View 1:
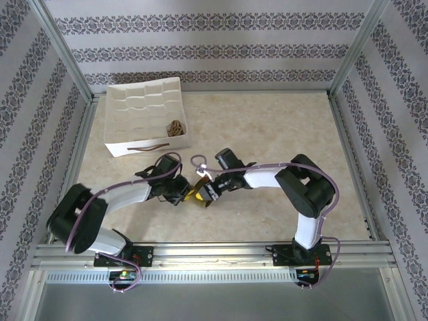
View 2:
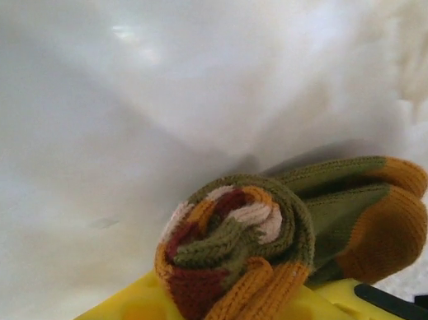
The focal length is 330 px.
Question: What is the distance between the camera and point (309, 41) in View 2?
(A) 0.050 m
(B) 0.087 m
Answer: B

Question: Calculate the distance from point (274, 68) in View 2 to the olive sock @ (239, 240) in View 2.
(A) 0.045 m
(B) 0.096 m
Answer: A

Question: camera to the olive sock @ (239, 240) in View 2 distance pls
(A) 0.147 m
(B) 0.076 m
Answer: B

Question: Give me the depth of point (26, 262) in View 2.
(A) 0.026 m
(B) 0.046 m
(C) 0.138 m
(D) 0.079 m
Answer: D

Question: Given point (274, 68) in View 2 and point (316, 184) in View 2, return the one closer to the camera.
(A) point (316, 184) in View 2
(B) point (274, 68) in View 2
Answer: B

